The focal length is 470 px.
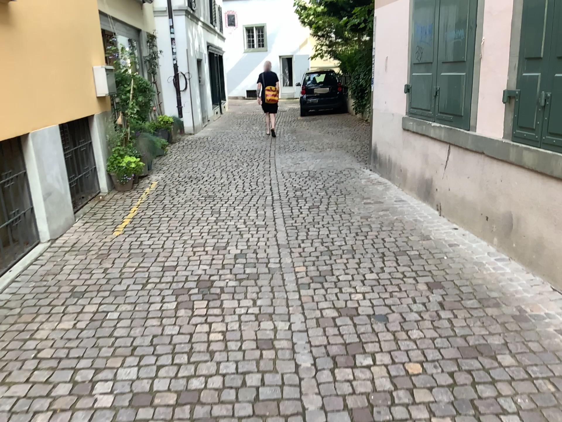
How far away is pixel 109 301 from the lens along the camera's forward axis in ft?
10.3

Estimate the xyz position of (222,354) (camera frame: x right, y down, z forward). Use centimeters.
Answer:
(-30, 77, 254)

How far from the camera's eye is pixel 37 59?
408cm

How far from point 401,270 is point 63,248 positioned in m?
2.88

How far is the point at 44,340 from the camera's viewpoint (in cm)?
266

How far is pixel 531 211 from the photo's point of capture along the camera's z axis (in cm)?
323

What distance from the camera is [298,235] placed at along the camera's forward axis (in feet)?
14.1

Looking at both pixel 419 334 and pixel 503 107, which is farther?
pixel 503 107

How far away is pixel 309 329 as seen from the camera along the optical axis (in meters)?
2.76

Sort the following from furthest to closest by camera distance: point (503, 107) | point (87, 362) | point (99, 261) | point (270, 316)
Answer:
point (99, 261) → point (503, 107) → point (270, 316) → point (87, 362)

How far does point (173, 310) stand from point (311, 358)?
1.01m

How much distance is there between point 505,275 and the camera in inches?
129

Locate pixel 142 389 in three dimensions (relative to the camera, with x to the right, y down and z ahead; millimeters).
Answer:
(-646, 859, 2258)

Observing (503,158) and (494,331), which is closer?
(494,331)

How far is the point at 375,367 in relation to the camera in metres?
2.38

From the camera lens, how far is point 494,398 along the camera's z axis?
2119 mm

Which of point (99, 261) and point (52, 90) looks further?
point (52, 90)

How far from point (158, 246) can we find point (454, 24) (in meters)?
3.25

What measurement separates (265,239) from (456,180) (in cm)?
183

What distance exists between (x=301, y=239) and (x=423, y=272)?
1.17 m

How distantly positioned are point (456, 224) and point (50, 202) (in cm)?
377

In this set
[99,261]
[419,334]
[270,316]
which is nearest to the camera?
[419,334]

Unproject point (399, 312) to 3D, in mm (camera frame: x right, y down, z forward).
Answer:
(763, 623, 2889)
